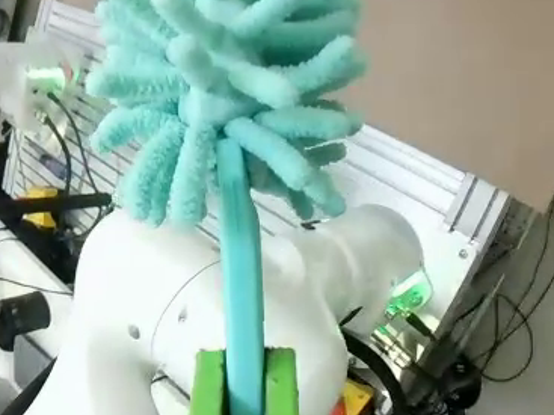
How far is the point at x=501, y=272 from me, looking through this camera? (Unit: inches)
Roughly 53.5 inches

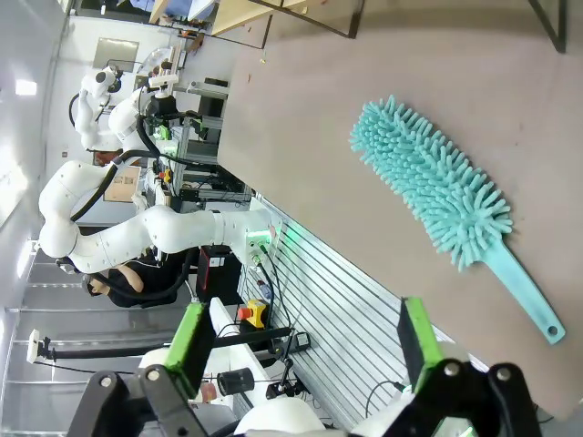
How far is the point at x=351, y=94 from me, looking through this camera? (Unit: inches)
Roughly 22.4 inches

